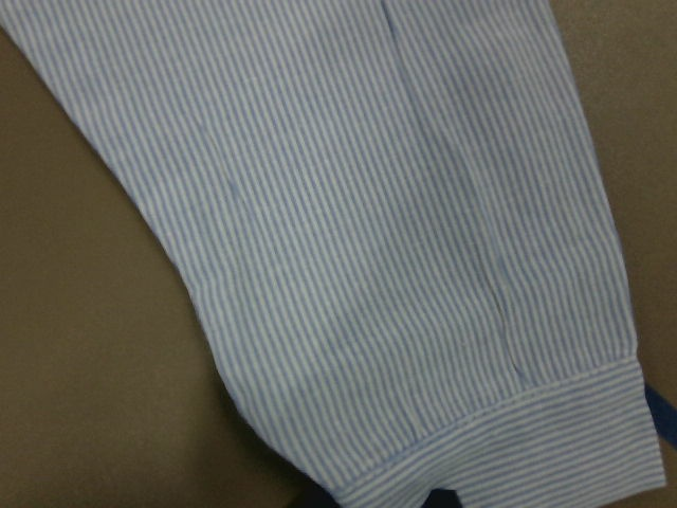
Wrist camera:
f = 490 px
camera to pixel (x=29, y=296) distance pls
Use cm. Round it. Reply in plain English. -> The depth of pixel (x=29, y=296) is 15 centimetres.
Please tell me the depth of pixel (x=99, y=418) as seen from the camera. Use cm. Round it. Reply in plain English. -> Relative to the camera, pixel (x=99, y=418) sits at a depth of 15 centimetres.
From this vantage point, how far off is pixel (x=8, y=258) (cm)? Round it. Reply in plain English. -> From where the picture was taken, pixel (x=8, y=258) is about 15 centimetres away.
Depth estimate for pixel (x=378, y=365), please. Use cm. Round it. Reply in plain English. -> The range from the camera to pixel (x=378, y=365) is 15 centimetres.
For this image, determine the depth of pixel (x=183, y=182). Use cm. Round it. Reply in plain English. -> Pixel (x=183, y=182) appears at a camera distance of 15 centimetres.
